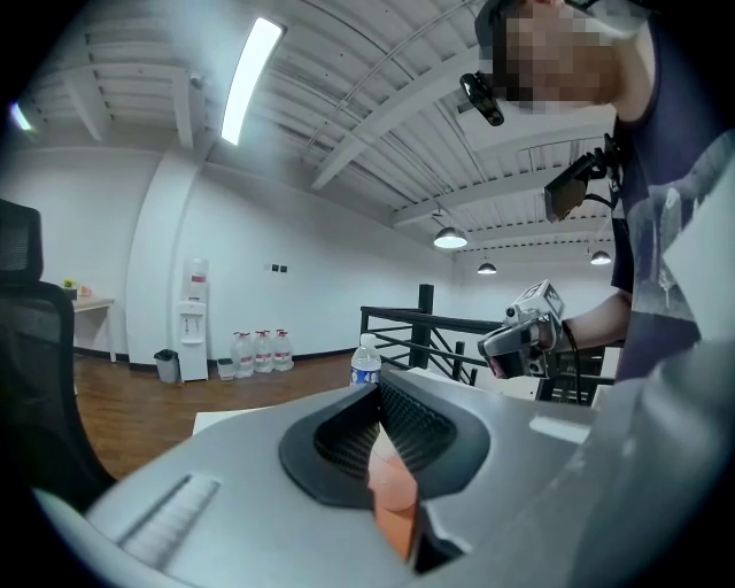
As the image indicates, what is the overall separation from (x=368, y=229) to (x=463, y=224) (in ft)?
7.581

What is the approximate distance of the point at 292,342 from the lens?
7.962ft

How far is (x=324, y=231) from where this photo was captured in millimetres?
2713

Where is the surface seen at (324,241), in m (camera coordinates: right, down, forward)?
(-0.788, -0.818, 2.726)

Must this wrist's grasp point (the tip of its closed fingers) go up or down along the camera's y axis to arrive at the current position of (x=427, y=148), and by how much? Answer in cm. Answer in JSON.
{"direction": "up", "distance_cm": 188.5}

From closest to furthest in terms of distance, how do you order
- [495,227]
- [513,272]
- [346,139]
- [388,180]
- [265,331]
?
[346,139]
[265,331]
[388,180]
[495,227]
[513,272]

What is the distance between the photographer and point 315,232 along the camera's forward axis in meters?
2.614

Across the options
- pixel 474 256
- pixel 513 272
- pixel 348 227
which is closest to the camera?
pixel 348 227

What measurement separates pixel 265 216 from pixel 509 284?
19.072 ft

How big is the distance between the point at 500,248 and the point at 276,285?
5.792m

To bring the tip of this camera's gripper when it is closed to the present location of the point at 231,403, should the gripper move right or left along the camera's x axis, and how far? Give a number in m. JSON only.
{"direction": "left", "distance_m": 1.337}

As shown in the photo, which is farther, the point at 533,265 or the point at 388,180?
the point at 533,265

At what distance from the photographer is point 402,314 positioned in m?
1.315

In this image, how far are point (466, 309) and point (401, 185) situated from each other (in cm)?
414.1

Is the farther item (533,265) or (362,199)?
(533,265)

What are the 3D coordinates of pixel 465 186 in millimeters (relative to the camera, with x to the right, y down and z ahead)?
(1526, -1728, 2401)

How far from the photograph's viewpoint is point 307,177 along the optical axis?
2.378 metres

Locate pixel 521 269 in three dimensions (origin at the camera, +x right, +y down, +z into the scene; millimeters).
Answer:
(4157, -623, 3952)

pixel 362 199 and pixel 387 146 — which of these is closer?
pixel 387 146

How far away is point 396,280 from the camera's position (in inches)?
148.41

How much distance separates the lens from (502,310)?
4219 mm

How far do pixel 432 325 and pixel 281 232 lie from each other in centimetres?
235.4

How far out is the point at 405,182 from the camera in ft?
8.462

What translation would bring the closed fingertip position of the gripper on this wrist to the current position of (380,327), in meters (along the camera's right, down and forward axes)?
(0.146, 0.642, 3.165)

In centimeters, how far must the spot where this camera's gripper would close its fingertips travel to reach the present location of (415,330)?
225.7

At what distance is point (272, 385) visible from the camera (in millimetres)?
1705

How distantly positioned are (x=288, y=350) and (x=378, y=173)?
2980mm
